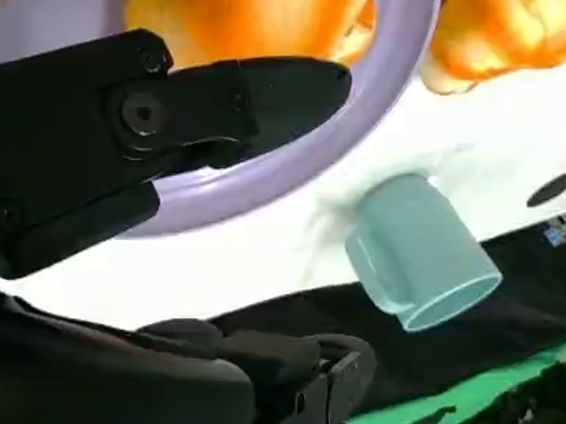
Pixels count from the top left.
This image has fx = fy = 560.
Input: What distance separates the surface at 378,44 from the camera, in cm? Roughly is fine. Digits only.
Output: 26
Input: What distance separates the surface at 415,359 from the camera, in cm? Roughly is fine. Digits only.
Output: 87
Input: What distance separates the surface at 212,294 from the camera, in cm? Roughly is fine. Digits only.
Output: 45
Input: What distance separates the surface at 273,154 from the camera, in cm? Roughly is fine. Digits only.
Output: 31
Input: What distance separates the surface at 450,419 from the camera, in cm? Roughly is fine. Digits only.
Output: 117
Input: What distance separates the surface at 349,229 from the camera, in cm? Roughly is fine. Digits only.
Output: 46
